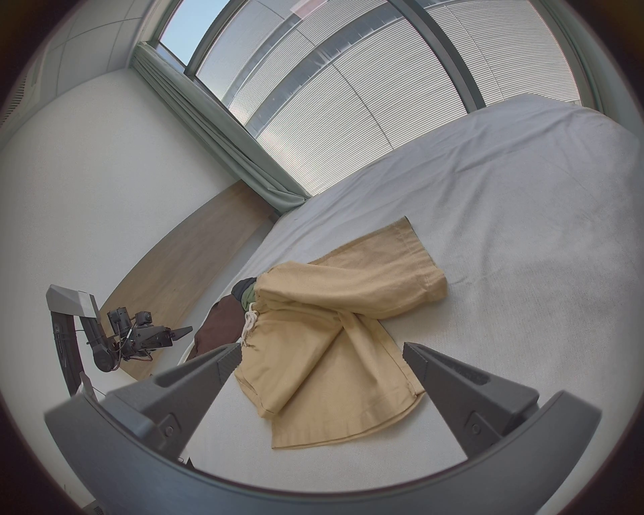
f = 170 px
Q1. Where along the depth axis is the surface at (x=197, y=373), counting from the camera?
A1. 51 millimetres.

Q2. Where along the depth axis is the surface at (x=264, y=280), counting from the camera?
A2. 422 millimetres.

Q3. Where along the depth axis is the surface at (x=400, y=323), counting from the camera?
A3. 195 millimetres.

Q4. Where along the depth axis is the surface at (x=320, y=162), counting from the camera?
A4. 1153 millimetres.

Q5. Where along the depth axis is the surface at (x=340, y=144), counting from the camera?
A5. 1031 millimetres.

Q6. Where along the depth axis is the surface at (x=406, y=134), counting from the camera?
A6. 870 millimetres.

